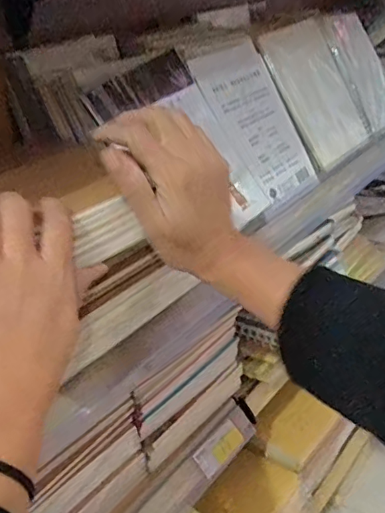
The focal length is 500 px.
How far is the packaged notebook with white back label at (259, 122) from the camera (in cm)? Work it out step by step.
Edges: (216, 50), (294, 196)
True size ~ 21.0 cm
Size in the image = sqrt((294 - 216)**2 + (196 - 50)**2) = 166 px
Distance = focal length * true size / size in the image = 500 * 21.0 / 166 = 63.3 cm
